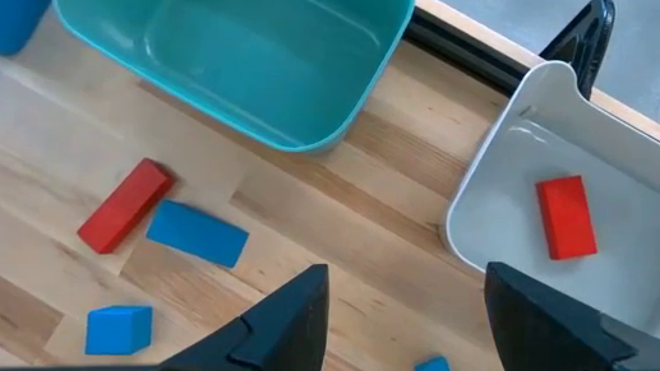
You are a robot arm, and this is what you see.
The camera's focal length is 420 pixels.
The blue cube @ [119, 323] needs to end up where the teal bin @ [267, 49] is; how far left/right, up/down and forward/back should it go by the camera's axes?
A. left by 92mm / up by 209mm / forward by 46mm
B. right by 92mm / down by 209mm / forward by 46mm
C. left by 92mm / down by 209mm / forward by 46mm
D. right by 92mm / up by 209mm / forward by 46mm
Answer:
D
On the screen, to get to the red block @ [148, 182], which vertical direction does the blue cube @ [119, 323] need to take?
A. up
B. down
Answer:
A
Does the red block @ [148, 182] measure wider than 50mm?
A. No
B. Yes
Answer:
A
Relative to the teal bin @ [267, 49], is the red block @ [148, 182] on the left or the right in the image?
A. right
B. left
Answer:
B
